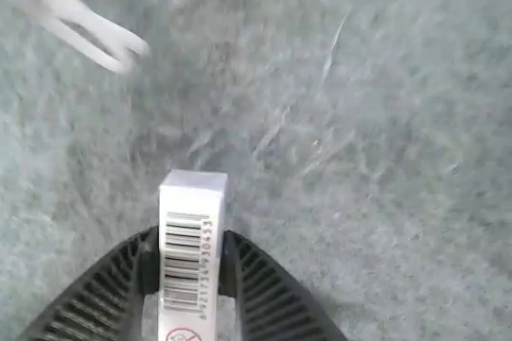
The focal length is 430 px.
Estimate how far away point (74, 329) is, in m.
0.089
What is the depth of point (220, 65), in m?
0.264
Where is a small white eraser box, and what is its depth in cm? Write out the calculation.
Pixel: (190, 229)
Endpoints: (159, 278), (218, 282)
Size in the image = √((218 - 159)² + (282 - 278)²) = 59 px
Physical size ≈ 1.7 cm
Distance = focal length · physical size / size in the image = 430 · 1.7 / 59 = 12.4 cm
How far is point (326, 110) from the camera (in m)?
0.257
